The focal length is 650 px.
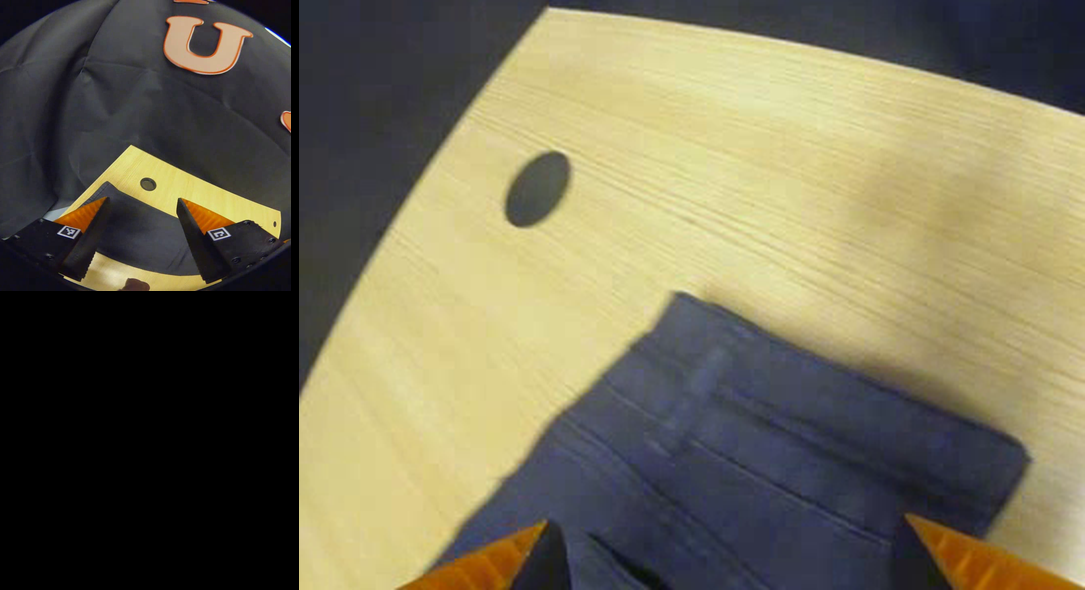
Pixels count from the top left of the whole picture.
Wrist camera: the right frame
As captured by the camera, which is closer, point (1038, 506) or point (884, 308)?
point (1038, 506)

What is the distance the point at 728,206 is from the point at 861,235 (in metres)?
0.07

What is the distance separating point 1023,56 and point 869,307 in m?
0.60

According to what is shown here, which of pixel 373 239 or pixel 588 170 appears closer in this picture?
pixel 588 170

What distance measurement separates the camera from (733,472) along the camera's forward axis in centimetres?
24.7

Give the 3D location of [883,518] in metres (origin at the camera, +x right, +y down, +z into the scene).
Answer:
(0.069, 0.092, 0.209)

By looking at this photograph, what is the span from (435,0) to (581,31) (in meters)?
0.12

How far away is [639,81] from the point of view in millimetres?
383

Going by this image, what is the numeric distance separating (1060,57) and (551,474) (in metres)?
0.74

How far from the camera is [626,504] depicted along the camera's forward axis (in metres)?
0.27

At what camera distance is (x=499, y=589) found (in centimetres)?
11.3

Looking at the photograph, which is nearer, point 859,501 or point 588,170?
point 859,501

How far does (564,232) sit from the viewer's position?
365 millimetres

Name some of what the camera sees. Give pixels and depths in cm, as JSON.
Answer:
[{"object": "wooden table", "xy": [1062, 220], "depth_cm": 21.9}]

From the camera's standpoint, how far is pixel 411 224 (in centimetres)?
45.7

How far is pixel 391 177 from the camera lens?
451 millimetres

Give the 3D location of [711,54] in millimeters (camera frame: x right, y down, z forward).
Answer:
(11, -167, 361)

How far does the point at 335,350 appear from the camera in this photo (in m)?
0.46
